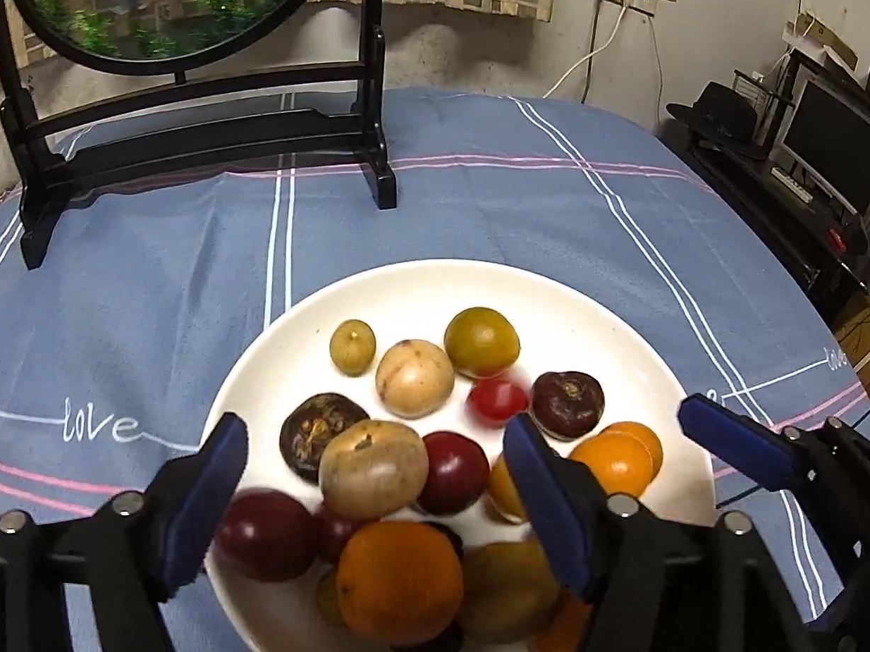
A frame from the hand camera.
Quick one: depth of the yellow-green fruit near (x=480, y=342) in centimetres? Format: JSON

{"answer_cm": 21.8}

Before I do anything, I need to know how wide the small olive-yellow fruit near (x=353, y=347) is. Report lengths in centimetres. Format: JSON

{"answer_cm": 2.5}

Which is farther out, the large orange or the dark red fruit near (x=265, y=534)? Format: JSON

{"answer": "dark red fruit"}

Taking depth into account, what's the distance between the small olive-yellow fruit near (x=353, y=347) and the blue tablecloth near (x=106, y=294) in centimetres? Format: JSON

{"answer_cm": 19.3}

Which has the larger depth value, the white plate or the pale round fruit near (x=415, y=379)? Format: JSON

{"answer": "white plate"}

